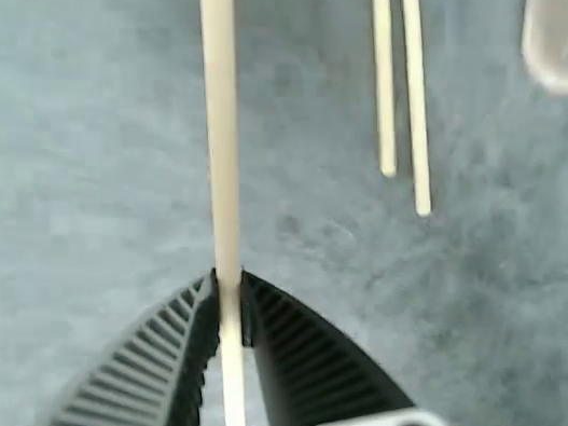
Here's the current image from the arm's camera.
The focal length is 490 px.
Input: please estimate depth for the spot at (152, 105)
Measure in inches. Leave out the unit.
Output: 8.3
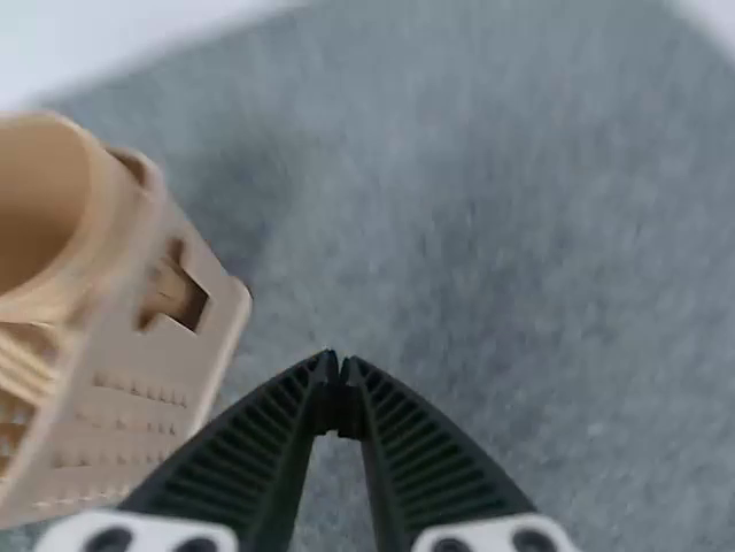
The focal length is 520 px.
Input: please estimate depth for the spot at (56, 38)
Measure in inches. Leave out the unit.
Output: 15.1
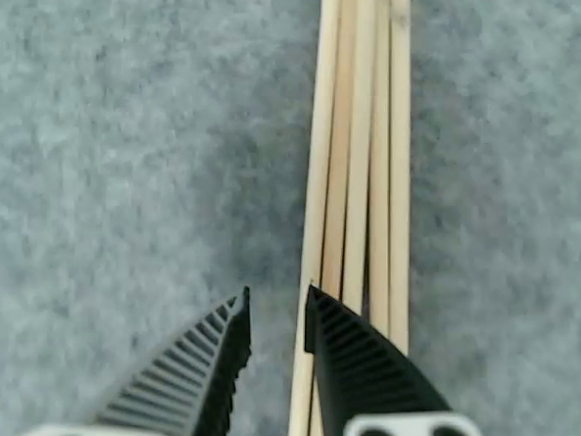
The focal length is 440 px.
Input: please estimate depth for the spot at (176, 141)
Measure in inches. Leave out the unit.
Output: 5.3
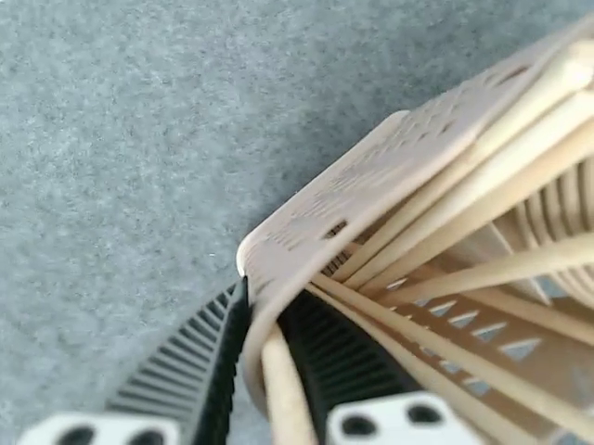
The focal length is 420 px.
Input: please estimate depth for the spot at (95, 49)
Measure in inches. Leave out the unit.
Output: 11.4
